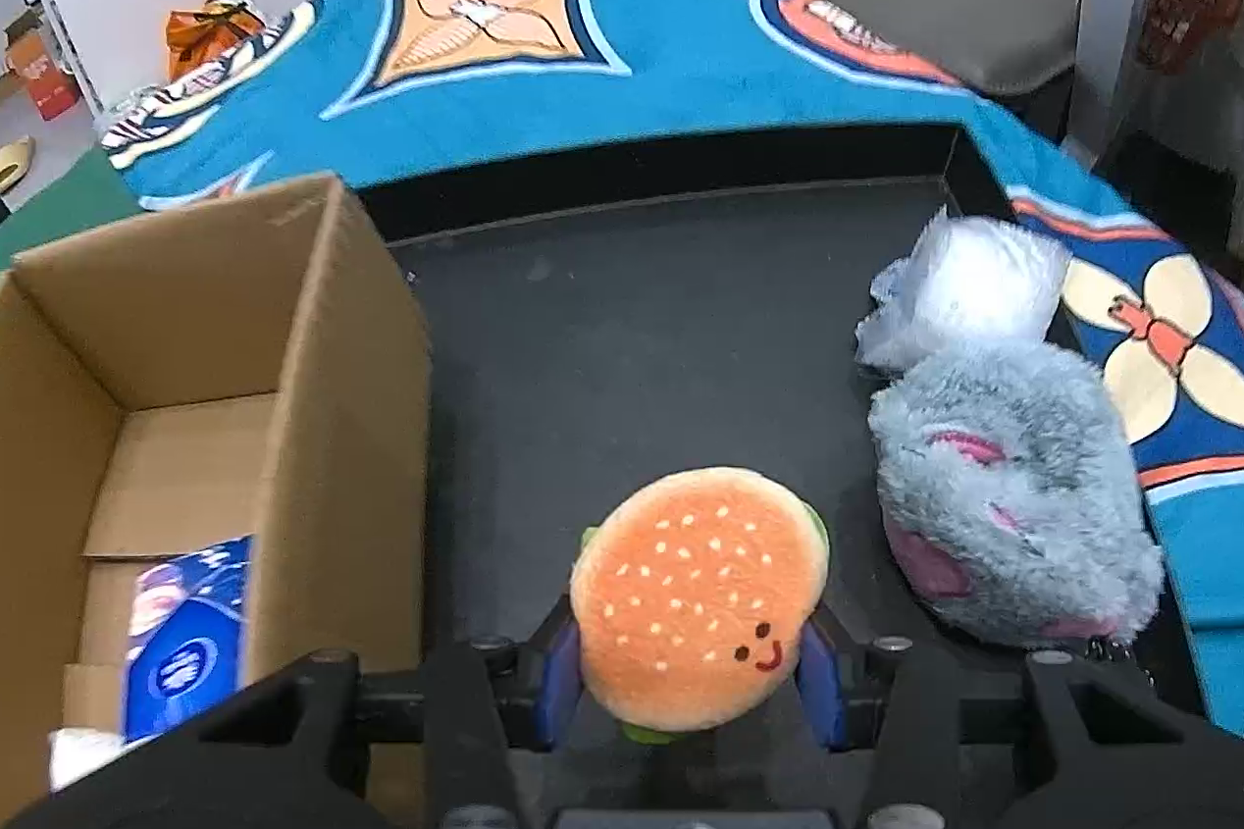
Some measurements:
Range to the blue patterned cloth, in cm? Answer: About 37.6 centimeters
Range to the cardboard box at [190, 379], in cm? Answer: About 23.4 centimeters
Range to the blue tissue pack, in cm? Answer: About 17.3 centimeters
